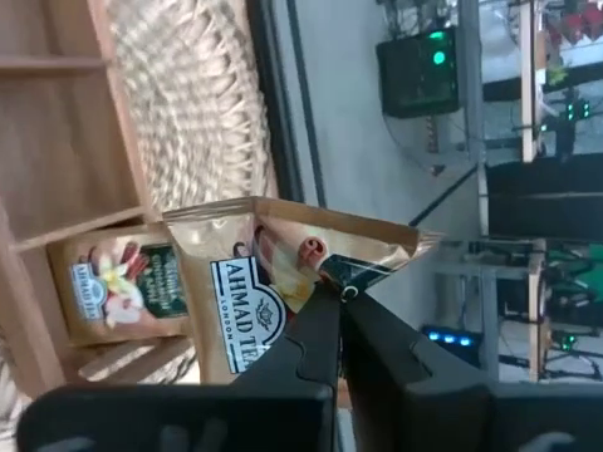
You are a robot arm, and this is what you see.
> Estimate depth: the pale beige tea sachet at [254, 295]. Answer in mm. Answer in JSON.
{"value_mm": 108}
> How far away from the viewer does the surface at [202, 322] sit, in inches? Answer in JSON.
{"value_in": 4.4}
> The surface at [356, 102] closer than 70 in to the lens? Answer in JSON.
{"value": false}
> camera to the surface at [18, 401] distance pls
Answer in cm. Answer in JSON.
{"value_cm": 22.0}
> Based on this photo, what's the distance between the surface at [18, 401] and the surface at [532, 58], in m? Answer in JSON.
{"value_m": 2.734}
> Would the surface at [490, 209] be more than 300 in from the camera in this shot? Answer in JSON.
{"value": false}
